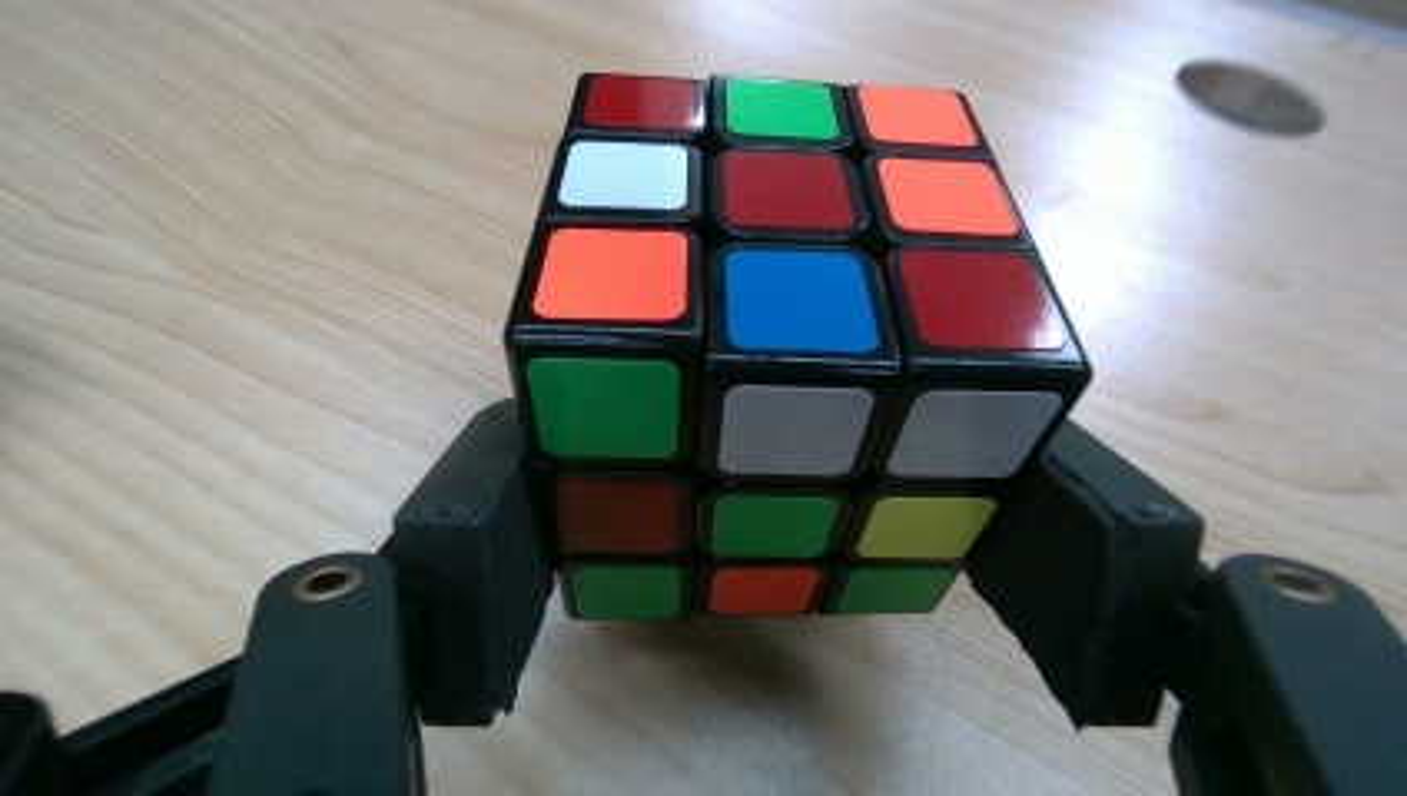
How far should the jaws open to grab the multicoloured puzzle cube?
2.1 inches.
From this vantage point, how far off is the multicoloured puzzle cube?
2.6 inches.
